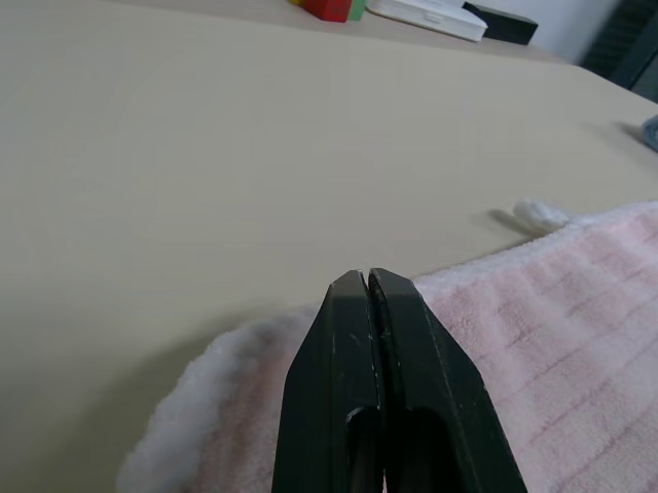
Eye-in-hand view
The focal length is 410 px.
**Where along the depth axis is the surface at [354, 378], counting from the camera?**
The camera is 6.2 cm from the surface at [354, 378].

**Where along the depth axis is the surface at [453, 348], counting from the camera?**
The camera is 6.9 cm from the surface at [453, 348].

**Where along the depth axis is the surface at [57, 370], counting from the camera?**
The camera is 9.0 cm from the surface at [57, 370].

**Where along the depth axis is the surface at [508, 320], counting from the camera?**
The camera is 13.7 cm from the surface at [508, 320].

